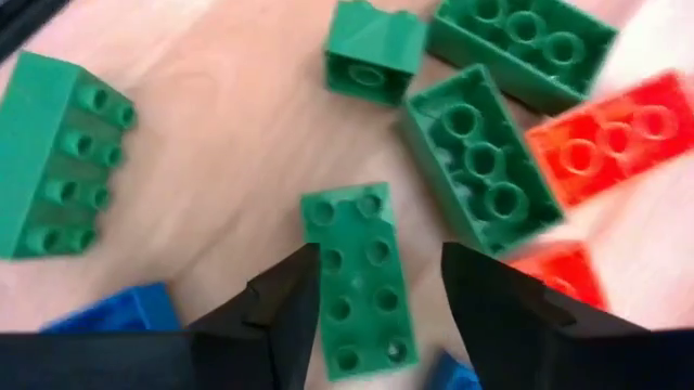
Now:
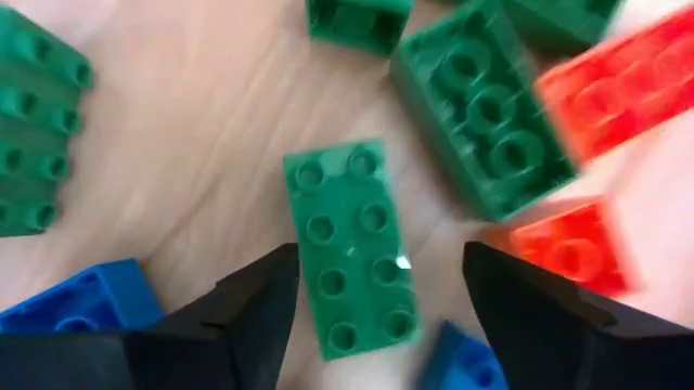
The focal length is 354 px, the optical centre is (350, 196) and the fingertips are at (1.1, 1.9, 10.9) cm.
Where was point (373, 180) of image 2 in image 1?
[378, 219]
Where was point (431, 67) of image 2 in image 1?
[431, 119]
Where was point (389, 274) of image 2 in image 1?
[388, 303]
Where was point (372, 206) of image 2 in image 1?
[376, 242]
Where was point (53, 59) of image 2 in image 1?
[107, 105]
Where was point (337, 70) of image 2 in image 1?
[350, 118]
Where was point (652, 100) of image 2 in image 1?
[630, 154]
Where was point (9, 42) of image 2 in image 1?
[74, 93]
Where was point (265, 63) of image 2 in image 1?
[286, 109]
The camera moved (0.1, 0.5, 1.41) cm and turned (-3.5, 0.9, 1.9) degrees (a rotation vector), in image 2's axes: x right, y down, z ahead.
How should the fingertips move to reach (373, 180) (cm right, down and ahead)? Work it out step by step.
Same point in image 1: (378, 219)
Lens distortion: small, but there's too little parallax to triangulate reliably
Depth ≈ 10.3 cm
Right of the camera = (x - centre x) * depth / focal length = (373 - 350) * 10.3 / 354 = 0.7 cm
Down from the camera = (y - centre y) * depth / focal length = (180 - 196) * 10.3 / 354 = -0.5 cm
From the fingertips = (right, down, depth) - fingertips = (0.7, -0.5, 10.3) - (1.1, 1.9, 10.9) = (-0.4, -2.4, -0.6) cm
Is that point where the fingertips would close? no
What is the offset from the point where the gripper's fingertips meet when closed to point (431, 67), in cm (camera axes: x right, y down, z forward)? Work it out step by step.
Same point in image 1: (431, 119)
Lens distortion: small
Corrected for the turn = (431, 119) rotated by (3.5, -0.9, -1.9) degrees = (423, 94)
Shift in y = 94 - 67 = 27 px
Pixels from centre = 94 - 196 = -102 px
Depth = (focal length * move down - pixels from centre * move ahead) / shift = (354 * 0.5 - (-102) * 1.41) / 27 = (177 - (-143.82)) / 27 = 320.82 / 27 = 11.9 cm
Right of the camera = (x - centre x) * depth / focal length = (431 - 350) * 11.9 / 354 = 2.7 cm
Down from the camera = (y - centre y) * depth / focal length = (67 - 196) * 11.9 / 354 = -4.3 cm
From the fingertips = (right, down, depth) - fingertips = (2.7, -4.3, 11.9) - (1.1, 1.9, 10.9) = (1.6, -6.2, 1.0) cm
Is that point where the fingertips would close? no
